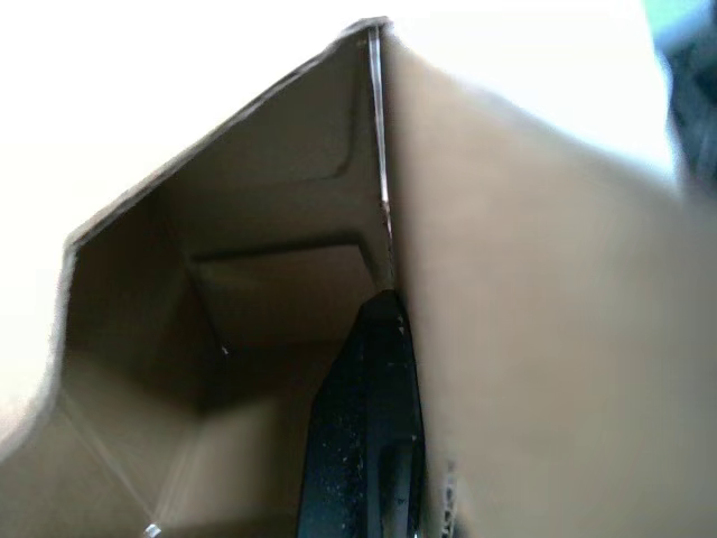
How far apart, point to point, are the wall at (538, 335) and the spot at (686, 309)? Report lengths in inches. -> roughly 1.6 in
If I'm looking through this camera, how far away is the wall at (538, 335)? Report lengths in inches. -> roughly 3.2 in
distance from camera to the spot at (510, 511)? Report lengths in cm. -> roughly 6.9 cm
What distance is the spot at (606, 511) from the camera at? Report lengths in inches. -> roughly 2.5 in
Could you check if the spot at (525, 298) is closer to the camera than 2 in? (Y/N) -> N
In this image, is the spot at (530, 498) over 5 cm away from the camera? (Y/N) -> Y
